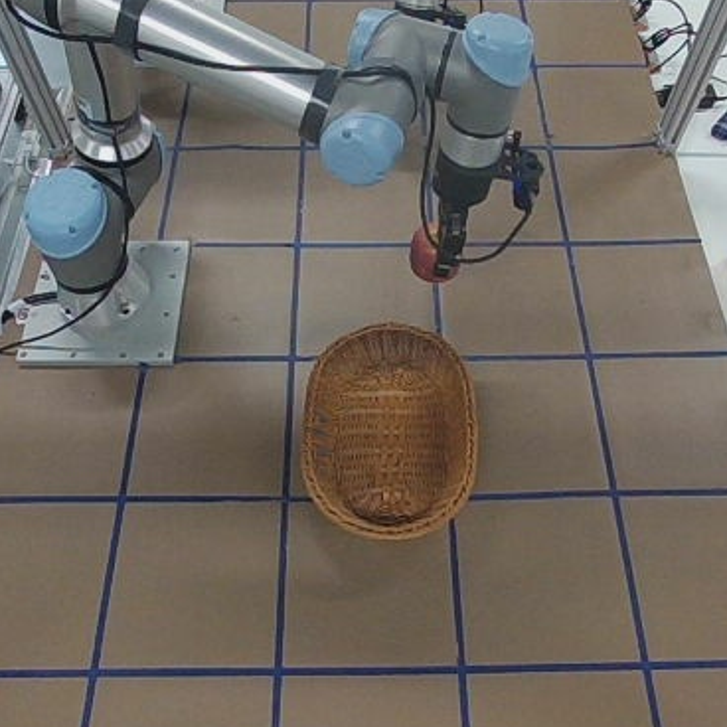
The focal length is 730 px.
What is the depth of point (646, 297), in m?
1.23
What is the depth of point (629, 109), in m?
1.46
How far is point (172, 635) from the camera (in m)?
0.97
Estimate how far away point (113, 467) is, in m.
1.09
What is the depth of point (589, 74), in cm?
152.0
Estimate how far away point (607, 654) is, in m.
0.95
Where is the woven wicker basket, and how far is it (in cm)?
(392, 411), 110.9 cm
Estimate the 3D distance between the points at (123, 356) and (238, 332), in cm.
18.7
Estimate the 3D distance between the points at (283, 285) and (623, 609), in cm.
73.5
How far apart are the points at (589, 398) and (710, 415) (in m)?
0.18
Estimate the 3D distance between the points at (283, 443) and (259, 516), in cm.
12.1
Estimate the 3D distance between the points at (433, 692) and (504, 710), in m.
0.09
